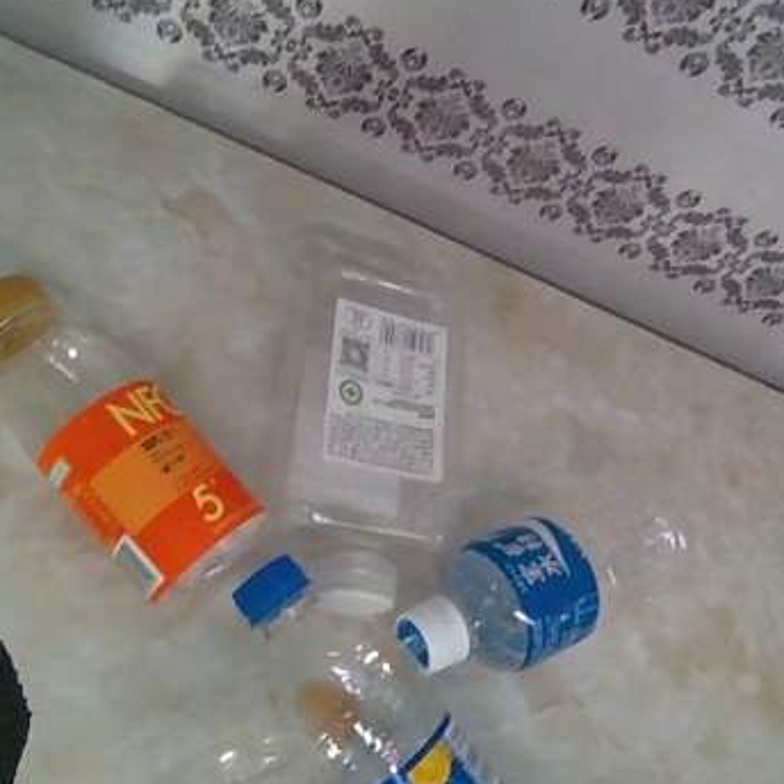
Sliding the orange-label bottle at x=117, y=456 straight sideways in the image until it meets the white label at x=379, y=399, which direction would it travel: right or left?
Right.
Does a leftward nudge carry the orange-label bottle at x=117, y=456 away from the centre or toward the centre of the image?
Away from the centre.
